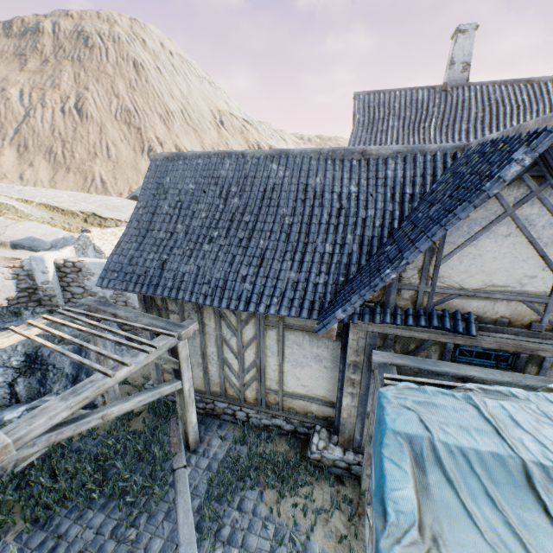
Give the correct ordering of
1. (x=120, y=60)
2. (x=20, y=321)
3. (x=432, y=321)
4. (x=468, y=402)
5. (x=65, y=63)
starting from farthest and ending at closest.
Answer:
(x=120, y=60)
(x=65, y=63)
(x=20, y=321)
(x=432, y=321)
(x=468, y=402)

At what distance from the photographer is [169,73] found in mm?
71250

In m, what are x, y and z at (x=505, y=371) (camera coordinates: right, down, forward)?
(3.40, 1.41, 4.11)

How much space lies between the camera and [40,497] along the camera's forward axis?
209 inches

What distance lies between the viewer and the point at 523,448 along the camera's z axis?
288 cm

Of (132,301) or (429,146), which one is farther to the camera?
(132,301)

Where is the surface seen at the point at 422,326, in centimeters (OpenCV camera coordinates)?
(245, 83, 462)

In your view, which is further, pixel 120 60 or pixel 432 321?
pixel 120 60

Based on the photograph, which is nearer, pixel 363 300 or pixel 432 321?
pixel 363 300

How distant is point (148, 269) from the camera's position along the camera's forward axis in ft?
20.7

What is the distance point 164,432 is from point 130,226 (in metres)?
5.09

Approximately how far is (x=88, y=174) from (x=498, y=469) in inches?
2297

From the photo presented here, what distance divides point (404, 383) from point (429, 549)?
1.86m

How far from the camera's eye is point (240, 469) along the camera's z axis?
5637mm

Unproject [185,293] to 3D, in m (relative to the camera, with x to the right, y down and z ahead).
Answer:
(-1.93, 0.36, 5.86)

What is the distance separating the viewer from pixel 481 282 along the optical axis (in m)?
4.36

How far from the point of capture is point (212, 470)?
5.82 meters

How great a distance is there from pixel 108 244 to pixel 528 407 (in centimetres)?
1868

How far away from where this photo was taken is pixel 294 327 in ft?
19.0

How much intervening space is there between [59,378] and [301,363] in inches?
261

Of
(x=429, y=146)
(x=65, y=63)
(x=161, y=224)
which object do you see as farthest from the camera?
(x=65, y=63)

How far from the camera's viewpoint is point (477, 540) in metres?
2.25

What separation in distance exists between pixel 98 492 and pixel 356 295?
6236mm
